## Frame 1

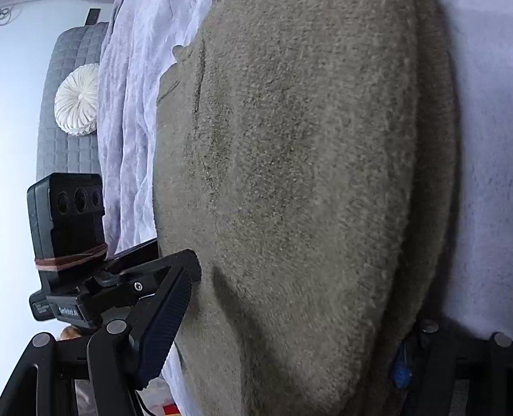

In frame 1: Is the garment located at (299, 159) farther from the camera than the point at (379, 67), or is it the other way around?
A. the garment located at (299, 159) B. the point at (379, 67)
A

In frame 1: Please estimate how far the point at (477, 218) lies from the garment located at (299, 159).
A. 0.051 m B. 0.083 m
A

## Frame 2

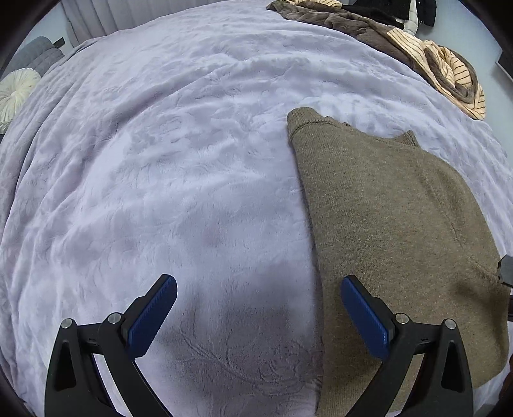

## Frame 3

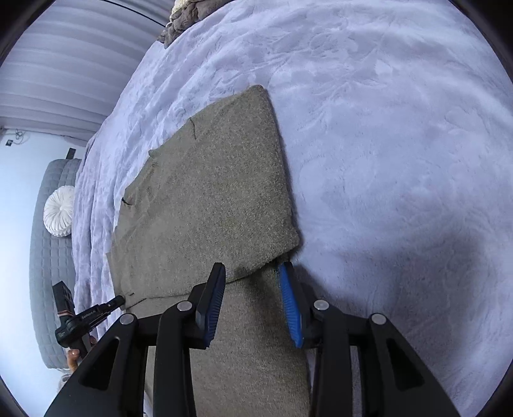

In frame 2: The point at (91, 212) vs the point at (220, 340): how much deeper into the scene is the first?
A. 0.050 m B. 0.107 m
A

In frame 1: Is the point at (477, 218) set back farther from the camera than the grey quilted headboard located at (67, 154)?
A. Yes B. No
B

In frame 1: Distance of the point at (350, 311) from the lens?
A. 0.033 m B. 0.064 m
B

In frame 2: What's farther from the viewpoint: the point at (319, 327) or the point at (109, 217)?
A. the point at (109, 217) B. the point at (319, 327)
A

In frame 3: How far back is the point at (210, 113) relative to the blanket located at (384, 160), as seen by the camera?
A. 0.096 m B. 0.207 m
A

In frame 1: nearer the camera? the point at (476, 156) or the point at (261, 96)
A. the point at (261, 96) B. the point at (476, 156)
B

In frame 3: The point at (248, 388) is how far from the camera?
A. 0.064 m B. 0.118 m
B

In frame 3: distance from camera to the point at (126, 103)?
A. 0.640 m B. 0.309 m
A

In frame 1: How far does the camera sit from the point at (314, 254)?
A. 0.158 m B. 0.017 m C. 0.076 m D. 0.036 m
C

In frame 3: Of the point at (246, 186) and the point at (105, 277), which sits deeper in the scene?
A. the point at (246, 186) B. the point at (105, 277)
B

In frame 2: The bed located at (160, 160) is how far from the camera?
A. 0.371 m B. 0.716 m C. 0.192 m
C

